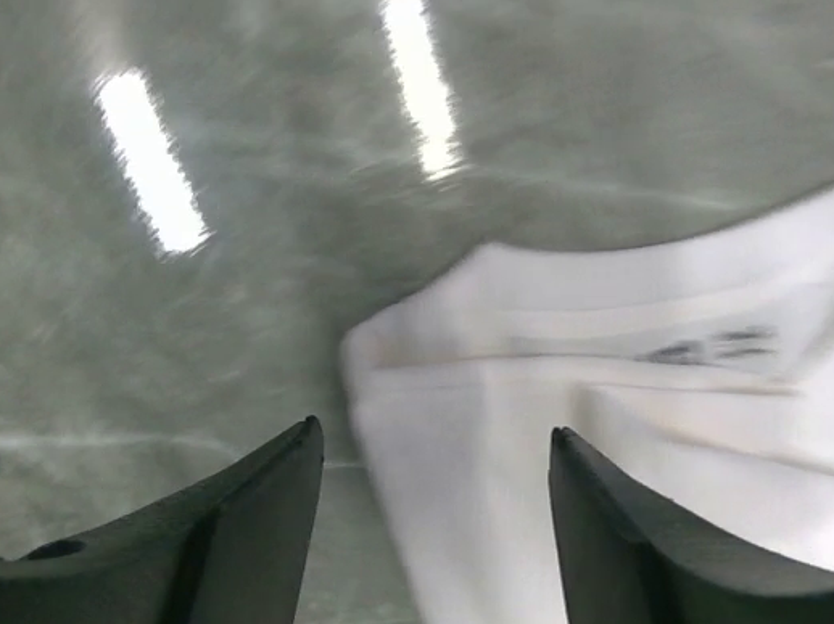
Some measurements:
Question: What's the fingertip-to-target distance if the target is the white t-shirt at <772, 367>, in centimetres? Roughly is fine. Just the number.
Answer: 15

